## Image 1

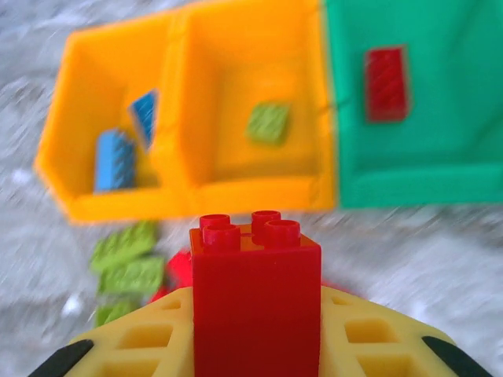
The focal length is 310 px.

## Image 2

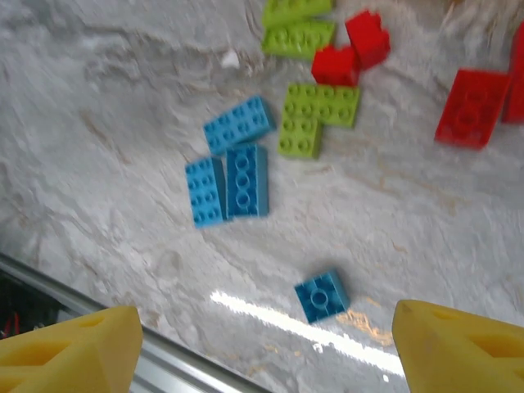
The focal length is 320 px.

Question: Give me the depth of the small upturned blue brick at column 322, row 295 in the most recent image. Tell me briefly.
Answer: 24.7 cm, roughly.

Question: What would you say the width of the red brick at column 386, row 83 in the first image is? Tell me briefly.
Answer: It measures about 3.1 cm.

